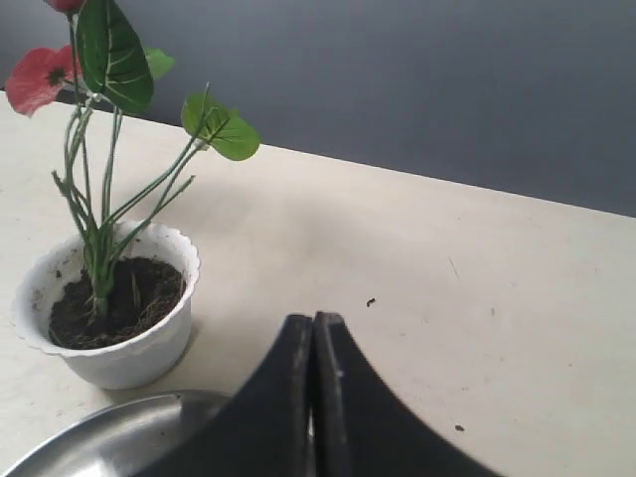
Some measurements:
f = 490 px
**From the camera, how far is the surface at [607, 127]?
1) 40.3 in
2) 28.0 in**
2

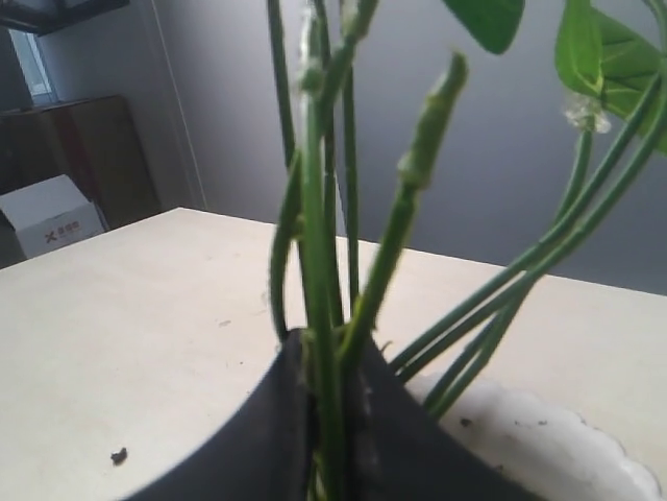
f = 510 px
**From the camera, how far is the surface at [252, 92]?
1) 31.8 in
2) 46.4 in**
2

